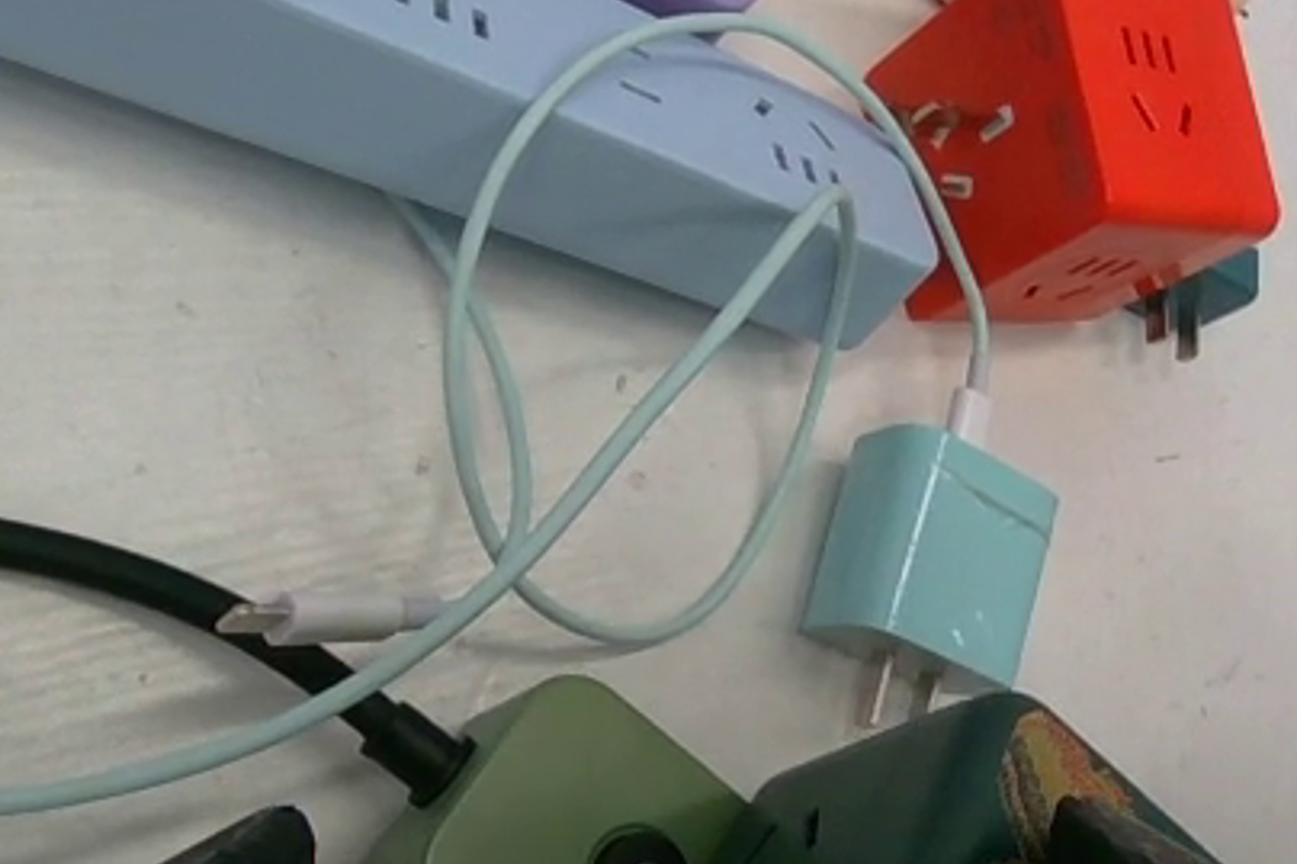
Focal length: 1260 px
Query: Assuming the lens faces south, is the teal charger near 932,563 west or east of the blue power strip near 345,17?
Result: West
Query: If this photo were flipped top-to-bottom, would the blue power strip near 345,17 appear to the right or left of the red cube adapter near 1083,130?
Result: Left
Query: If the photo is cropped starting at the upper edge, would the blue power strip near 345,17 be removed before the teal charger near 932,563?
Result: Yes
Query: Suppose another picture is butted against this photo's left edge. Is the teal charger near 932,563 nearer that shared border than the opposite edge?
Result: No
